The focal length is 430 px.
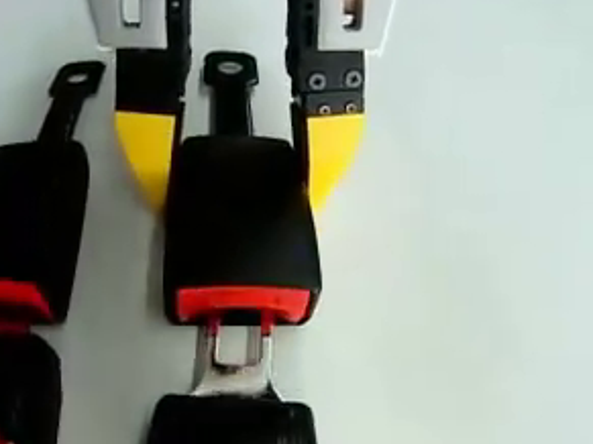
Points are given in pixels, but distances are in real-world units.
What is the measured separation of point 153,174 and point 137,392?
75 millimetres

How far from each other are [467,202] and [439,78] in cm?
10.0

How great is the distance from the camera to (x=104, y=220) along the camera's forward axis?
15.5 cm

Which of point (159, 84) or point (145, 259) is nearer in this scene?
point (159, 84)

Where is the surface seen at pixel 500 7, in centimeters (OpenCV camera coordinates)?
(21.4, -22.2, 36.5)

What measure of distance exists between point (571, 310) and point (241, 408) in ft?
0.549

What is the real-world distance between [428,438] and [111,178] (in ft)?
0.520

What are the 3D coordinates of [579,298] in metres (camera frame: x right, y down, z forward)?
(0.147, 0.031, 0.185)

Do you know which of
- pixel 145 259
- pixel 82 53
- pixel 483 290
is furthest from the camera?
pixel 82 53

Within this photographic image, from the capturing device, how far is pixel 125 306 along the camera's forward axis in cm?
13.7

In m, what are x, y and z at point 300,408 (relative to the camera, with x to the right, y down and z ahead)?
(0.002, 0.052, 0.115)

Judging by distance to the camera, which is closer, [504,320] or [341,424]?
[341,424]

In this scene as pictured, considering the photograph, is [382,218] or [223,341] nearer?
[223,341]

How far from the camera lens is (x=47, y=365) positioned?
0.349 feet

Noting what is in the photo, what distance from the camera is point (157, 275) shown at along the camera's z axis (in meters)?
0.146

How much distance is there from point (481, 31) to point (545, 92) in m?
0.072

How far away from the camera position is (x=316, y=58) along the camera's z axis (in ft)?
0.441

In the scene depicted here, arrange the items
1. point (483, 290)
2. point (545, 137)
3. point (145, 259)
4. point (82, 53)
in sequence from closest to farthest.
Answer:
point (145, 259), point (483, 290), point (82, 53), point (545, 137)

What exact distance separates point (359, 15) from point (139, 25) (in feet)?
0.220

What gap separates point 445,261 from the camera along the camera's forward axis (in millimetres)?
176

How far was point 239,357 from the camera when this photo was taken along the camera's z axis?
12.9 cm

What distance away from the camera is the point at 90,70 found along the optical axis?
198 mm

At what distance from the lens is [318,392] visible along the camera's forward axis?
13.4 cm
